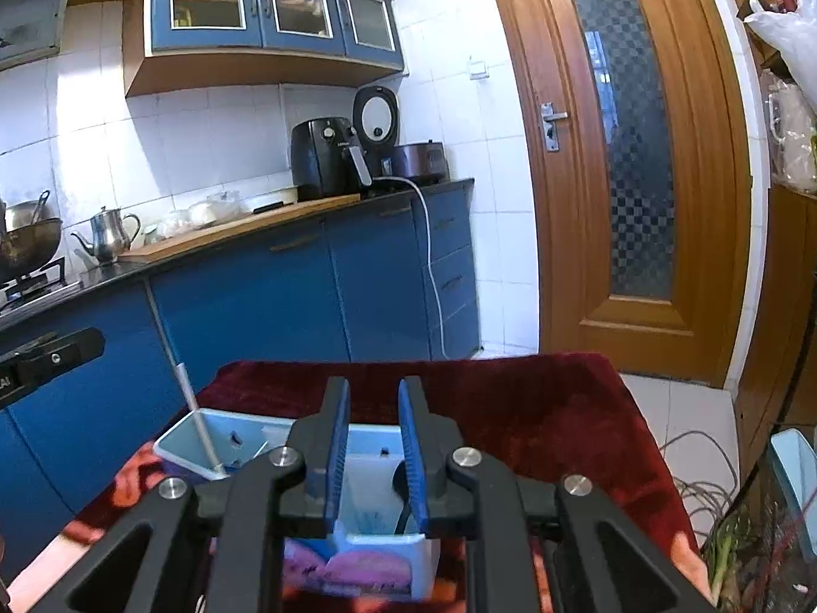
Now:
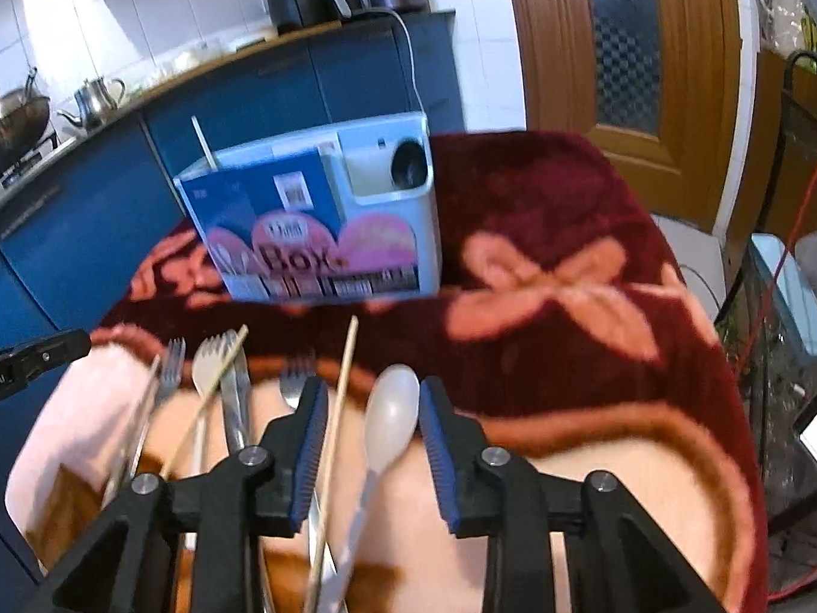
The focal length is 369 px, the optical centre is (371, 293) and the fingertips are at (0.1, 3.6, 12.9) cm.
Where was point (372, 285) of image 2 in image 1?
[361, 589]
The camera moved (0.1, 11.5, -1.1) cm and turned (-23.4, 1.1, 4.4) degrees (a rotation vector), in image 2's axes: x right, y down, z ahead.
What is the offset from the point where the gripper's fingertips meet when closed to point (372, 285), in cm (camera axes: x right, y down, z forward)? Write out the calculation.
In image 1: (361, 589)
Lens distortion: too large to triangulate
Estimated depth ≈ 26.4 cm
Right of the camera = (x - centre x) · depth / focal length = (372 - 371) · 26.4 / 369 = 0.1 cm
Down from the camera = (y - centre y) · depth / focal length = (285 - 293) · 26.4 / 369 = -0.6 cm
From the fingertips = (right, down, depth) - fingertips = (0.1, -0.6, 26.4) - (0.1, 3.6, 12.9) = (0.0, -4.2, 13.5) cm
If I closed now, would that point be between the fingertips? no
